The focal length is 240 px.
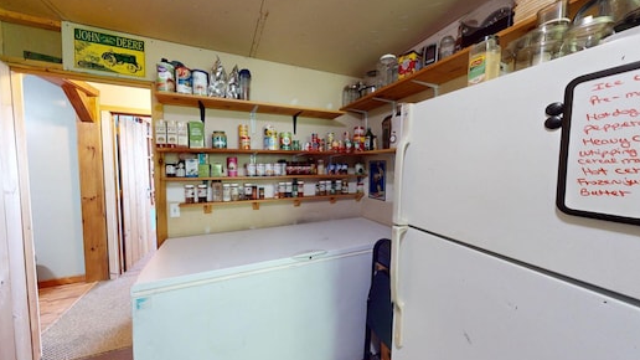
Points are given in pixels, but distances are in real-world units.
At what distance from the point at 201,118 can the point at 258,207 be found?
82 cm

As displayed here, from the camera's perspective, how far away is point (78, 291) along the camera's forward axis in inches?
92.2

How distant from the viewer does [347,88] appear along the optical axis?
2.19m

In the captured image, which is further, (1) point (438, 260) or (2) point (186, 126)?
(2) point (186, 126)

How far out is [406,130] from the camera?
921 millimetres

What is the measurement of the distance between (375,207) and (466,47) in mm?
1343

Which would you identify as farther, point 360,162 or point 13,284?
point 360,162

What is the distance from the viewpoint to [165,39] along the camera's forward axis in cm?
158

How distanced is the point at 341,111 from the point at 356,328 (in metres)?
1.62

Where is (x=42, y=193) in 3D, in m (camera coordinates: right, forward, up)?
(-2.88, 2.36, -0.13)

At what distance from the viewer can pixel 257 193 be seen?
190 cm

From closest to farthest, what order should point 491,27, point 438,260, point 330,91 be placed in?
point 438,260 → point 491,27 → point 330,91

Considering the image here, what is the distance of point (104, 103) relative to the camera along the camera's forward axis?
96.3 inches

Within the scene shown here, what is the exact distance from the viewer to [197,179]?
167cm

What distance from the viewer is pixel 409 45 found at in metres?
1.76

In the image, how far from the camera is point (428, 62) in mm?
1447

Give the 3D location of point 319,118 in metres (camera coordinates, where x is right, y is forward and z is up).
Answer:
(-0.02, 2.14, 0.55)

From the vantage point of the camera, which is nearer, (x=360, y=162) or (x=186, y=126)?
(x=186, y=126)

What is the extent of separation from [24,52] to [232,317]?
1.97m

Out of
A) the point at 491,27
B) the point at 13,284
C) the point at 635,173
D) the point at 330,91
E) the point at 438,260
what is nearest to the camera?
the point at 635,173

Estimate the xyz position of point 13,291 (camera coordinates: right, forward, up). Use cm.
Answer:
(-178, 132, -64)

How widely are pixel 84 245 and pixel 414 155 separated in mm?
3352

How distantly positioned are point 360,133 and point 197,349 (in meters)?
1.78
